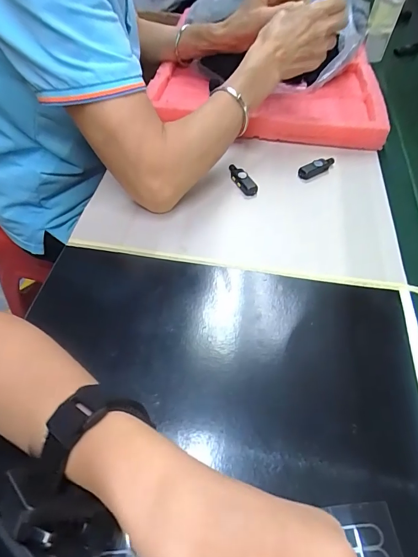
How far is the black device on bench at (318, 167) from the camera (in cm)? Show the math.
Edges: (298, 176), (334, 159)
Actual span ≈ 5.4 cm
Span in pixels = √((334 - 298)² + (176 - 159)²) = 40 px
Focal length ≈ 370 px
Depth = focal length · actual span / span in pixels = 370 · 5.4 / 40 = 50.0 cm
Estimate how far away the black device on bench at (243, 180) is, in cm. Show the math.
Edges: (229, 165), (254, 195)
Actual span ≈ 5.1 cm
Span in pixels = √((254 - 229)² + (195 - 165)²) = 39 px
Depth = focal length · actual span / span in pixels = 370 · 5.1 / 39 = 48.4 cm
